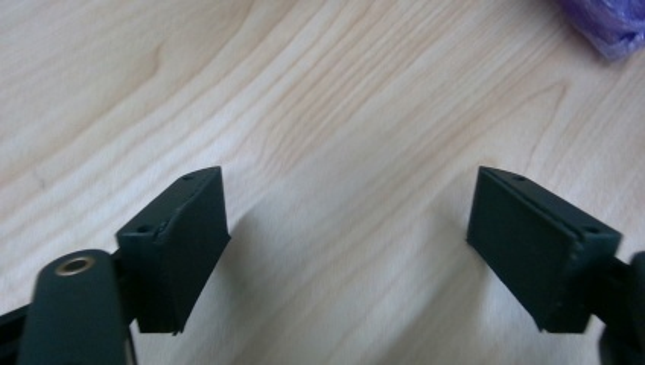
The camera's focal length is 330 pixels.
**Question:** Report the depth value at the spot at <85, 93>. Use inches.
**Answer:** It's about 5.2 inches away.

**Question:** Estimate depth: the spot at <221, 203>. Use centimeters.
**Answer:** It's roughly 8.7 centimeters from the lens.

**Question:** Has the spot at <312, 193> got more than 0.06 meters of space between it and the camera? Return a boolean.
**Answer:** True

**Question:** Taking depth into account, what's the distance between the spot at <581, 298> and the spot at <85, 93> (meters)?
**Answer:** About 0.171 meters, straight-line.

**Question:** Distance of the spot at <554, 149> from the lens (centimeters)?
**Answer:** Its depth is about 11.7 centimeters.

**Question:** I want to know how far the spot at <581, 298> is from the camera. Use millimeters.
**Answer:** Estimated at 63 millimeters.

